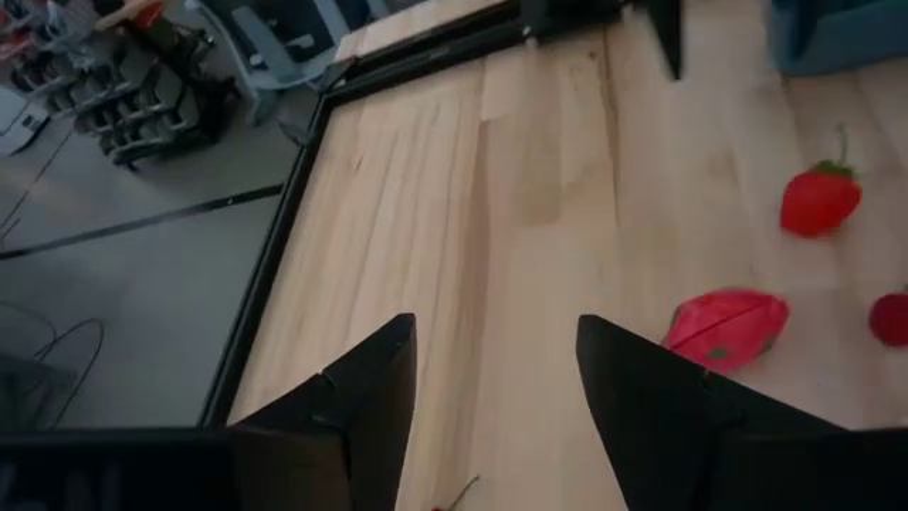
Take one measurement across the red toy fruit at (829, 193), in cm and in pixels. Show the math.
True size ≈ 3.6 cm
Opposite edges: (806, 172), (850, 212)
Size in pixels = √((850 - 806)² + (212 - 172)²) = 59 px
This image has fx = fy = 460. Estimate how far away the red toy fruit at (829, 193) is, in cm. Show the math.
Depth = focal length · true size / size in pixels = 460 · 3.6 / 59 = 28.1 cm
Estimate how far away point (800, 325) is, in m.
0.29
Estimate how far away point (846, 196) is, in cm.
28.8
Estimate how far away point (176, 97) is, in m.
2.68
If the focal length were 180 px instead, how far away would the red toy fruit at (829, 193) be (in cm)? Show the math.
Depth = focal length · true size / size in pixels = 180 · 3.6 / 59 = 11.0 cm
